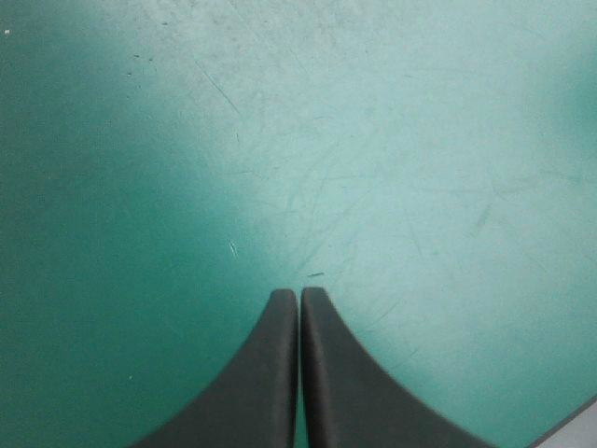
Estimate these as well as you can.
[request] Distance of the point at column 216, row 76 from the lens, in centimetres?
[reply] Somewhere near 28.1 centimetres.
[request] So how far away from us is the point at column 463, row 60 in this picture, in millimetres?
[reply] 272 millimetres or so.
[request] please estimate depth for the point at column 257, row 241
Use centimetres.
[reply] 25.9 centimetres.
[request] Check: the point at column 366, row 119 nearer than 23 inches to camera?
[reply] Yes.
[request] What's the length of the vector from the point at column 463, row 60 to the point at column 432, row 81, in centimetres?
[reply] Around 2.2 centimetres.
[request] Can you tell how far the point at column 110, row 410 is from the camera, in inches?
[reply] The depth is 9.7 inches.
